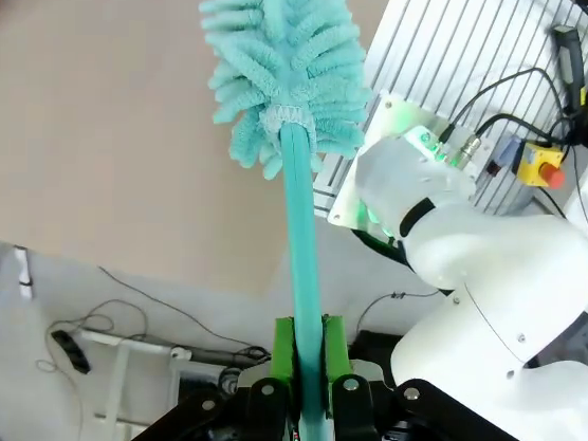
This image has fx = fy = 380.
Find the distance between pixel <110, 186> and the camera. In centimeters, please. 43.8
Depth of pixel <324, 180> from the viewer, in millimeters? 634
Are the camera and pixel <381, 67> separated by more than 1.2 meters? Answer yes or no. No
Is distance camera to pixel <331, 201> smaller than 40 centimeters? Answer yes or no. No
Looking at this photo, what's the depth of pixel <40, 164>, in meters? 0.404
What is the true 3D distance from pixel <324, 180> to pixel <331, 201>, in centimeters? 4.2
